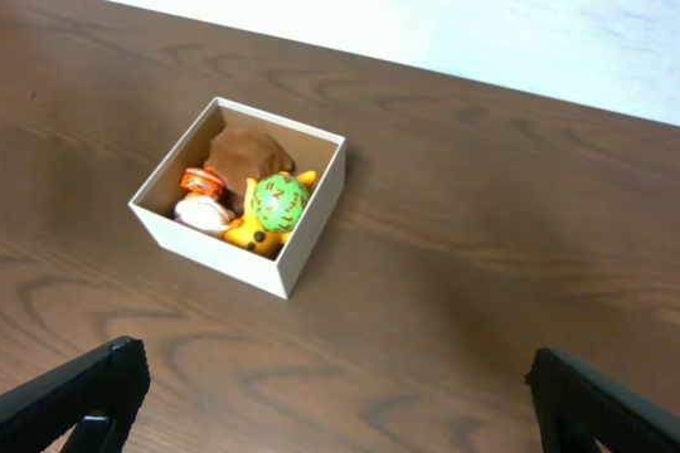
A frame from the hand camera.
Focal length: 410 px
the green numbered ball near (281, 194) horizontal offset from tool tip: left 5.9 cm
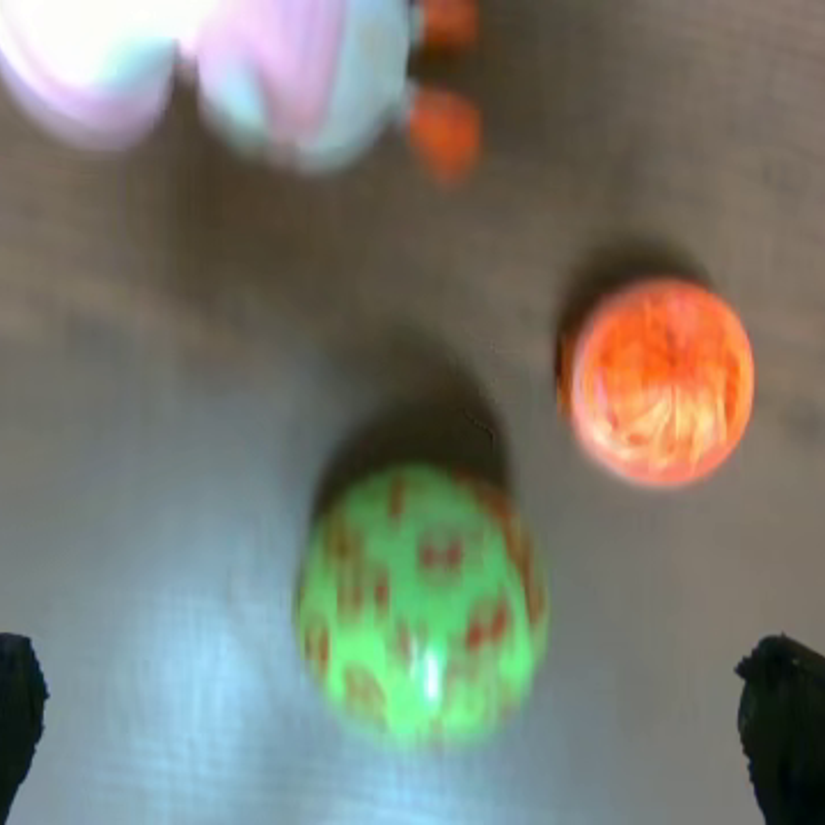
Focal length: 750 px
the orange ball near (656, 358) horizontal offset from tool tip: right 7.6 cm
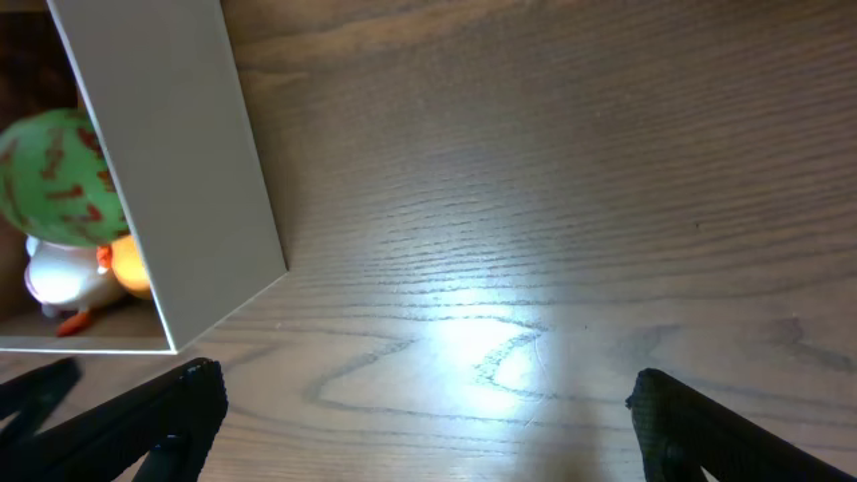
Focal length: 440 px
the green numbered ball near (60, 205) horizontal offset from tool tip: left 17.7 cm
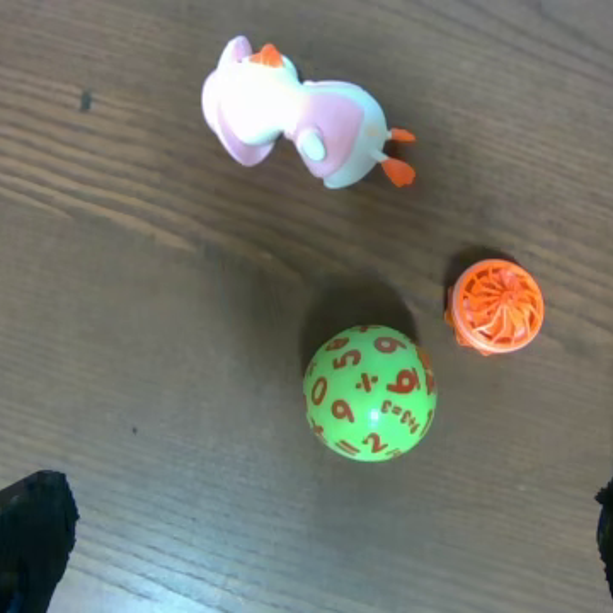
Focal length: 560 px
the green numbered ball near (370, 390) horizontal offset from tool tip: right 1.9 cm
